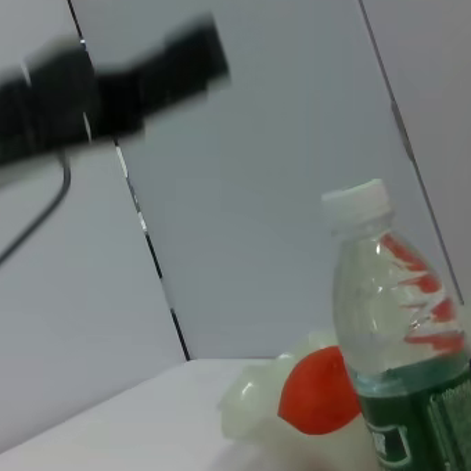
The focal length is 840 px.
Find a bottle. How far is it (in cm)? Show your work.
Pixel: (399, 330)
Opposite edges: (347, 363), (460, 327)
Span in the image = sqrt((460 - 347)^2 + (363 - 327)^2) = 119 px
True span ≈ 5.6 cm
Distance from the camera = focal length * true span / span in the image = 840 * 5.6 / 119 = 39.5 cm
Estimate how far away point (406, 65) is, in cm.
64.2
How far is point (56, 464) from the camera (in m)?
0.751
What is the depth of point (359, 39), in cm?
67.1
